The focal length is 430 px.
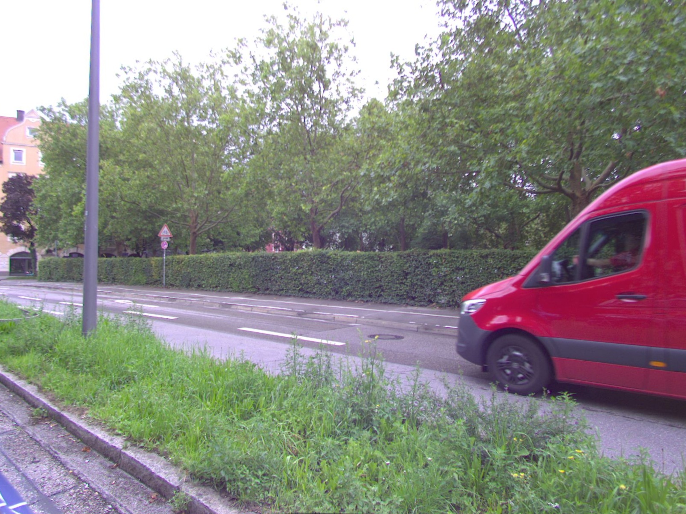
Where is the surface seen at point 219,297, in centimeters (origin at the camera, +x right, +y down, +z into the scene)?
(-560, 178, 1908)

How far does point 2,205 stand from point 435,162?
68623mm

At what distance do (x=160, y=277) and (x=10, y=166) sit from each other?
51316mm

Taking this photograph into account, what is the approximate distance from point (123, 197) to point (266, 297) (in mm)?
13412

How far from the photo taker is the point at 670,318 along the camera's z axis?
4151 millimetres

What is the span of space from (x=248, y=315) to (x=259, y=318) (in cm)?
82

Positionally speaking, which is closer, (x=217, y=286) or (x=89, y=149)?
(x=89, y=149)

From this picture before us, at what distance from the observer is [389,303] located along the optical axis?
15024 mm

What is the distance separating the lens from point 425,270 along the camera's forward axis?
1415cm

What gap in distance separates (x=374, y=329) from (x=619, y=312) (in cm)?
678

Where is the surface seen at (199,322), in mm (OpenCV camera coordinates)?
(-3911, 1731, 11461)

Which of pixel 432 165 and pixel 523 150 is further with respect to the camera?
pixel 432 165

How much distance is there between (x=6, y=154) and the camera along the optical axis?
192 ft

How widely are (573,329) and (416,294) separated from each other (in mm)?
9842

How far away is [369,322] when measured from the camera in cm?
1137

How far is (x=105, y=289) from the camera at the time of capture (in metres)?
25.8

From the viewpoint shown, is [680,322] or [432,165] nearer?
[680,322]

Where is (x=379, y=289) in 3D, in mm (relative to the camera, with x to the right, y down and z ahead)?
(1317, 1155, 15565)

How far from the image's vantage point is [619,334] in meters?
4.39

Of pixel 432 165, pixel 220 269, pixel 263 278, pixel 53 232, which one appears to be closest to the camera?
pixel 432 165

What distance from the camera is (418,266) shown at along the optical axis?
14.3 metres

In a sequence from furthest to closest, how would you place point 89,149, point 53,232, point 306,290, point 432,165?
point 53,232 > point 306,290 > point 432,165 > point 89,149

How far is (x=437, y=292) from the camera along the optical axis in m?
14.0
